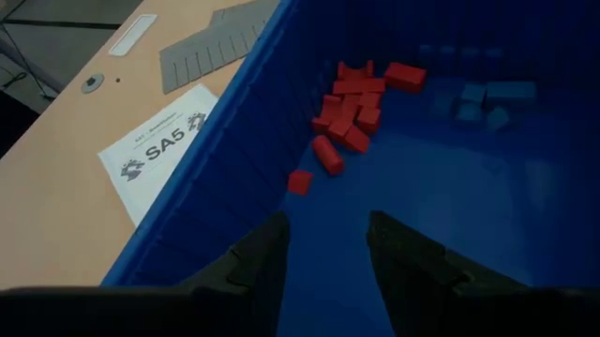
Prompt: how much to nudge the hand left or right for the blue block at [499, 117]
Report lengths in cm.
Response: 27.4cm to the right.

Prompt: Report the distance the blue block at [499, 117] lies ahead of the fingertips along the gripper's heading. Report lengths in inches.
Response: 13.4in.

